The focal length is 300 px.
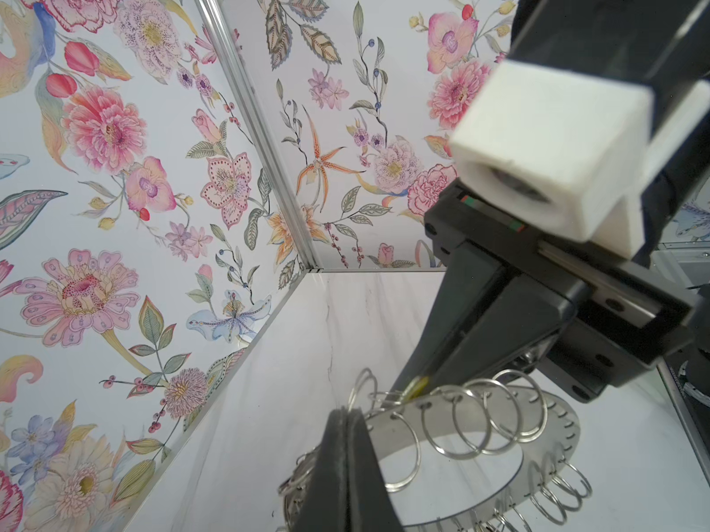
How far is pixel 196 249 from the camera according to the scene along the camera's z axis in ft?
2.080

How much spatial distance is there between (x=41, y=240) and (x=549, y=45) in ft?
1.993

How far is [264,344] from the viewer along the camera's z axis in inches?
27.54

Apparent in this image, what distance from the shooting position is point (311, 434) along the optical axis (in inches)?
19.33

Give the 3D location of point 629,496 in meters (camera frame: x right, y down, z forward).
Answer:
(0.294, 0.232, 0.336)

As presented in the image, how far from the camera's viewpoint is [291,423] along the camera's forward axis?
0.516 meters

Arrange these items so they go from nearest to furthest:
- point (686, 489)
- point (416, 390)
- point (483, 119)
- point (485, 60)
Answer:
point (483, 119)
point (416, 390)
point (686, 489)
point (485, 60)

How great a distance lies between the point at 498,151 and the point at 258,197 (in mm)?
794

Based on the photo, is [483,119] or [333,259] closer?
[483,119]

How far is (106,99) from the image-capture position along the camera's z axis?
1.579ft

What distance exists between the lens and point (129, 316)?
1.703 ft

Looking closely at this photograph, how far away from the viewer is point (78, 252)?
1.488 feet

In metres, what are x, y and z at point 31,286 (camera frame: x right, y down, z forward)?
(-0.458, 0.027, 0.407)

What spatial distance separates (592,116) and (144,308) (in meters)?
0.660

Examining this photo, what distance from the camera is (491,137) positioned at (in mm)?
65

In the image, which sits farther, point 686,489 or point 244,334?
point 244,334

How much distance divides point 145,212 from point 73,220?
10.8cm

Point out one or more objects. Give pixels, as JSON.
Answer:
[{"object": "keyring", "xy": [562, 421]}]
